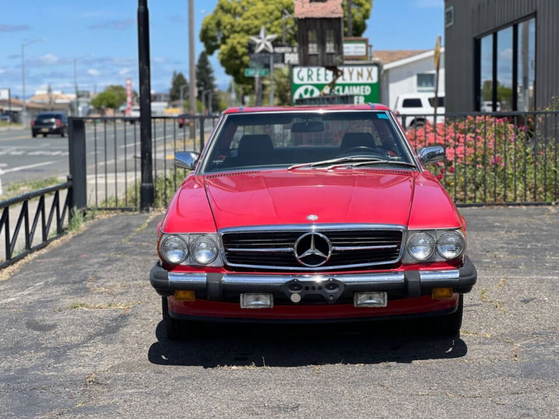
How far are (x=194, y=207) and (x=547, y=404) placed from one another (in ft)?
7.42

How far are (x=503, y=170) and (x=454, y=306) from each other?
7725 millimetres

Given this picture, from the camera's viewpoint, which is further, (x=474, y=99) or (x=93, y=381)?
(x=474, y=99)

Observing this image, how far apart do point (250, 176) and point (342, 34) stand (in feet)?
31.0

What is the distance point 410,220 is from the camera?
4863 millimetres

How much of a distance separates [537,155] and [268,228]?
841 centimetres

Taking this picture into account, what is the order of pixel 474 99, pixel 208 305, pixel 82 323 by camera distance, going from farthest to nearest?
pixel 474 99 → pixel 82 323 → pixel 208 305

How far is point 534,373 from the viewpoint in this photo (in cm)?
466

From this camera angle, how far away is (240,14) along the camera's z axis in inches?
2429

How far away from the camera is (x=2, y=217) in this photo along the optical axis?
8.41m

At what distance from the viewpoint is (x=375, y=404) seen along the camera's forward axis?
424 centimetres

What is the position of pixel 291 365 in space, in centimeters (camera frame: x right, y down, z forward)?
(7, 89, 495)

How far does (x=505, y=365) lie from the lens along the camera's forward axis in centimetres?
483

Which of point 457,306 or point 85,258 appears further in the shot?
point 85,258

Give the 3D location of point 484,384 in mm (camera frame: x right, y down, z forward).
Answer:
(1070, 912, 4500)

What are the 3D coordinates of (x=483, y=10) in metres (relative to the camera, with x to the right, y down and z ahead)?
(4.12, -4.04, 17.48)

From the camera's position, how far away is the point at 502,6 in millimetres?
16172

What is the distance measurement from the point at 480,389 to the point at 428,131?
31.5ft

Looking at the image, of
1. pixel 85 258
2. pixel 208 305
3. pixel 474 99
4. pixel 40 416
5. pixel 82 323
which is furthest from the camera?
pixel 474 99

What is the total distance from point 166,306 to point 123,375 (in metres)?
0.62

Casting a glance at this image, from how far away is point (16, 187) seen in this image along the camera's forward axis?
57.8 ft

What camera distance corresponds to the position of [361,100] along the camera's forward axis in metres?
15.1

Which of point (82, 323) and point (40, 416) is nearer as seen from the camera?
point (40, 416)
